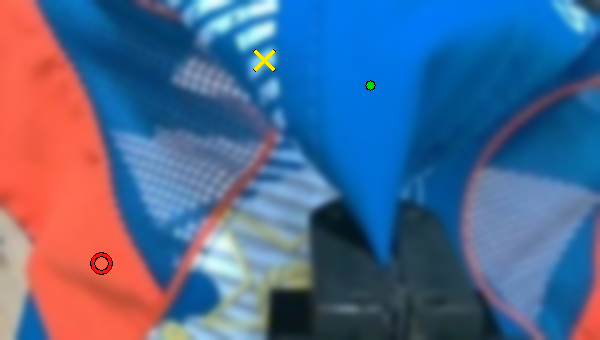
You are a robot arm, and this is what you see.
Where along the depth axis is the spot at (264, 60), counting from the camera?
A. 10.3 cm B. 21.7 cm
A.
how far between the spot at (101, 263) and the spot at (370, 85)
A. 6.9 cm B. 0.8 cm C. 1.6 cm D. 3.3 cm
A.
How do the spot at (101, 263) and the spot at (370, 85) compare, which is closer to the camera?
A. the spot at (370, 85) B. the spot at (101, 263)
A.
